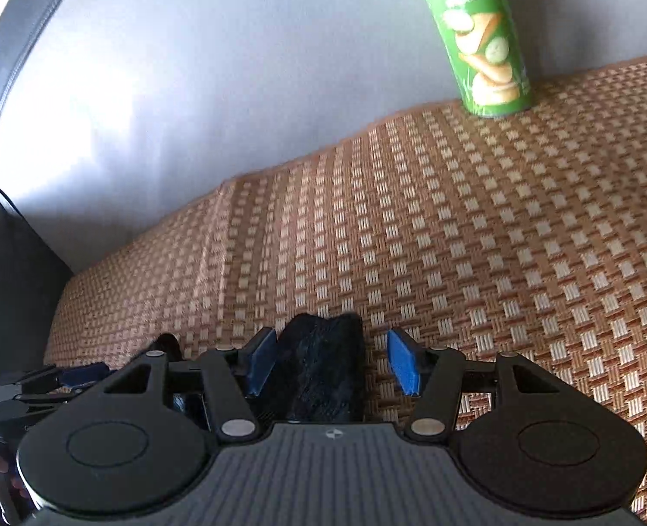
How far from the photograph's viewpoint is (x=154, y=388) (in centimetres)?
6.7

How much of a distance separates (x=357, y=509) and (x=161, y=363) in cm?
6.7

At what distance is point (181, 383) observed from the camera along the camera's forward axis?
0.08 m

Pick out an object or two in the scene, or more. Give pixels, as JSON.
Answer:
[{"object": "garment", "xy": [326, 365]}, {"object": "grey backrest", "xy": [196, 85]}, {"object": "dark armrest", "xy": [11, 279]}]

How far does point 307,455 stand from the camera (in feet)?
0.16

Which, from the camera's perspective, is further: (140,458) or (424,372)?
(424,372)

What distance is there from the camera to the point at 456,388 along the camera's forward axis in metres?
0.07

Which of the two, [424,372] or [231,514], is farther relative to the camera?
[424,372]

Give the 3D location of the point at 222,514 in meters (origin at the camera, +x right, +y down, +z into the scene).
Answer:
(-0.015, 0.037, 0.035)

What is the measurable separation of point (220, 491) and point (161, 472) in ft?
0.04

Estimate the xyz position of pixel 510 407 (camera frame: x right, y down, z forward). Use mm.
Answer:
(41, 32, 57)

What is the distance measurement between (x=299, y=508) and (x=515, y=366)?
0.234 feet

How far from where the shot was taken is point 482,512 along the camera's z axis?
0.108 ft

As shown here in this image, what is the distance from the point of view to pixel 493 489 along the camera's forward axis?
0.120ft

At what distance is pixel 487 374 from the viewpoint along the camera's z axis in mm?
79

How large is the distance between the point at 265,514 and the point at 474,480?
34 millimetres

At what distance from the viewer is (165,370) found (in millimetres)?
78

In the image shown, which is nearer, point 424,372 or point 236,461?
point 236,461
